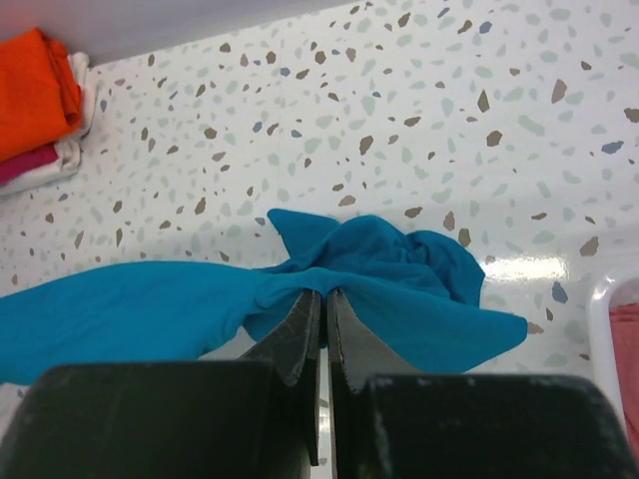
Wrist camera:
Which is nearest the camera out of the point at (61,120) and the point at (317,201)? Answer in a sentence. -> It looks like the point at (317,201) is nearer.
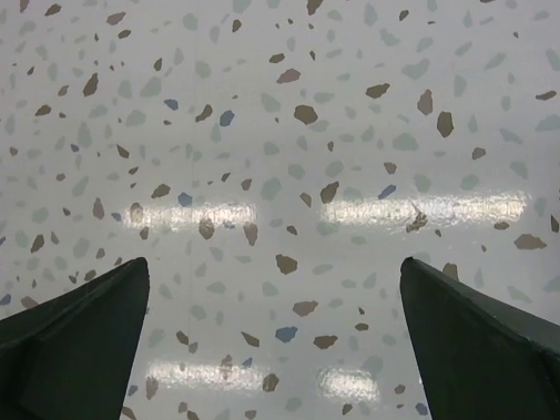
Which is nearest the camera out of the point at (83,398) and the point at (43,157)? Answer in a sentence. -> It looks like the point at (83,398) is nearer.
